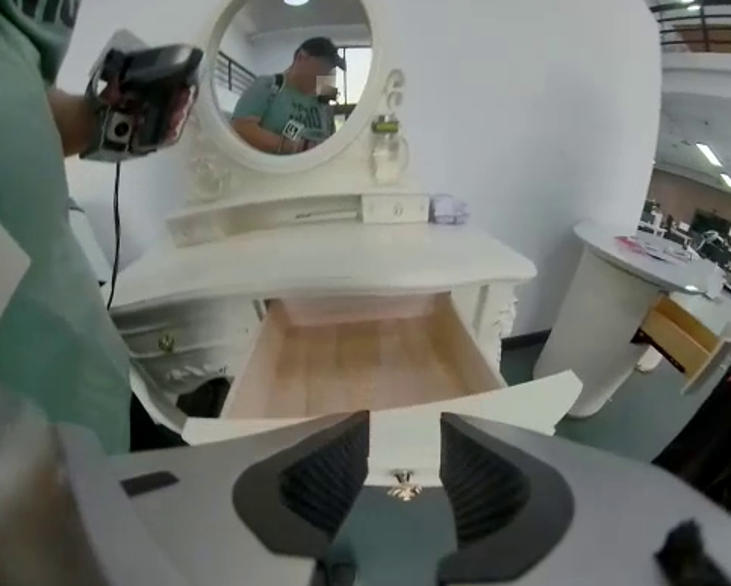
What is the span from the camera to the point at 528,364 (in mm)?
1065

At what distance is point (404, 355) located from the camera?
37.7 centimetres

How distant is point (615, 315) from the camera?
480 mm

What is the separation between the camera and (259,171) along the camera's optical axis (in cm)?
60.5

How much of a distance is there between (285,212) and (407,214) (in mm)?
345

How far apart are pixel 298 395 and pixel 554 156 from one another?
3.497 feet

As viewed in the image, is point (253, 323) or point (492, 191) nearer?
point (253, 323)

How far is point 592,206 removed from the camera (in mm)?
696

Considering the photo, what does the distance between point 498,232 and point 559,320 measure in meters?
0.489

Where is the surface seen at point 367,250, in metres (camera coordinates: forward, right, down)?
(0.433, 0.002, -0.081)

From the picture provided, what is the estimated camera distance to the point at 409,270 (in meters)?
0.351

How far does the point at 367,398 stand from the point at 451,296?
23.1 centimetres

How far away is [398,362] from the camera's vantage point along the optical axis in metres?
0.364

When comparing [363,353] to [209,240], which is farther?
[209,240]

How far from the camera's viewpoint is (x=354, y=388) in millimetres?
332

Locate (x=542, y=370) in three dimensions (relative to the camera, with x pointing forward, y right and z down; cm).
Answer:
(87.9, 85.7, 38.0)

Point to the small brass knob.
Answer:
(404, 483)

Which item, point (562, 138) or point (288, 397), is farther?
point (562, 138)
